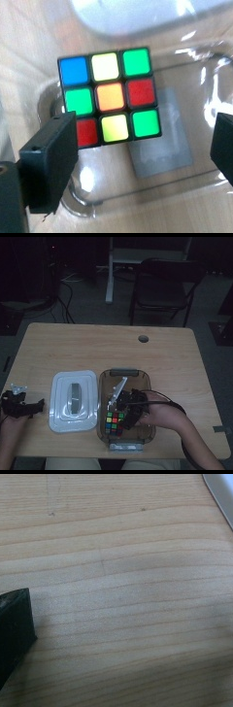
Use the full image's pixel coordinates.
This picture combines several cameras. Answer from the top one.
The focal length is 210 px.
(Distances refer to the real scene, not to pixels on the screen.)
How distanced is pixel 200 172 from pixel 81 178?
4.20 inches

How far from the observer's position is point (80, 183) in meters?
0.186

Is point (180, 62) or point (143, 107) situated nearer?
point (143, 107)

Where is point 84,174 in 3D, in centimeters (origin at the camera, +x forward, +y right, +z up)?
(18.6, -2.8, -5.1)

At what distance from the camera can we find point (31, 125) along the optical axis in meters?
0.186

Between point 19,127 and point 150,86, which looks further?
point 19,127

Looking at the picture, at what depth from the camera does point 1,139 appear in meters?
0.194

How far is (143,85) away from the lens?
0.126 m

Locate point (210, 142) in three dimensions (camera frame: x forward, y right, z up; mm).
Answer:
(187, 85, -23)

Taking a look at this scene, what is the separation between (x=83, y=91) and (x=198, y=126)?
113mm

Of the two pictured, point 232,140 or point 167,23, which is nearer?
point 232,140

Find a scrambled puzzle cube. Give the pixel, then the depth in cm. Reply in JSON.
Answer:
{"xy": [110, 97], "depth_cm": 12.6}

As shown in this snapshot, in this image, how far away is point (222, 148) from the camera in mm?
92

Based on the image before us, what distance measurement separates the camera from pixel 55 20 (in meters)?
0.185

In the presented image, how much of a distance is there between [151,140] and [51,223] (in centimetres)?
11.5

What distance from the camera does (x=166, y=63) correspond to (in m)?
0.186

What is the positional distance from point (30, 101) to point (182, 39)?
14.5 centimetres

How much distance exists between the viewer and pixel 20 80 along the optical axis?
18.6 centimetres
